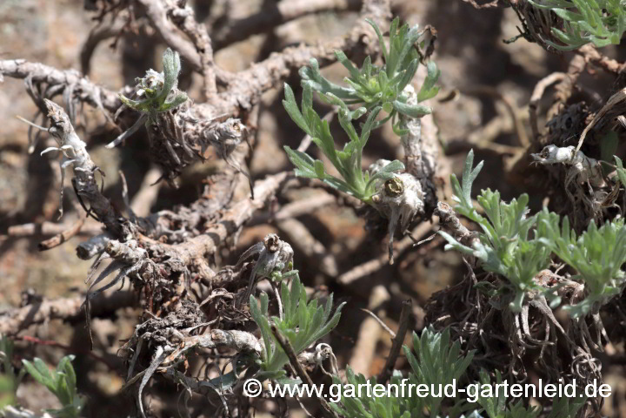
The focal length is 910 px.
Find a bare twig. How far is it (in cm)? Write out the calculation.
Location: (383, 258)
Endpoints: (340, 283), (432, 225)
Span in the image = √((432 - 340)² + (283 - 225)²) = 109 px
True span ≈ 3.2 cm
Distance = focal length · true span / span in the image = 910 · 3.2 / 109 = 26.7 cm
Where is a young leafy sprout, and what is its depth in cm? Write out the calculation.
Location: (373, 102)
Endpoints: (375, 25), (390, 262)
Span in the image = √((390 - 375)² + (262 - 25)²) = 237 px
True span ≈ 5.4 cm
Distance = focal length · true span / span in the image = 910 · 5.4 / 237 = 20.7 cm
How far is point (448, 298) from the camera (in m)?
0.218
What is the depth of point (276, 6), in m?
0.283
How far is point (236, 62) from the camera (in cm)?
29.1
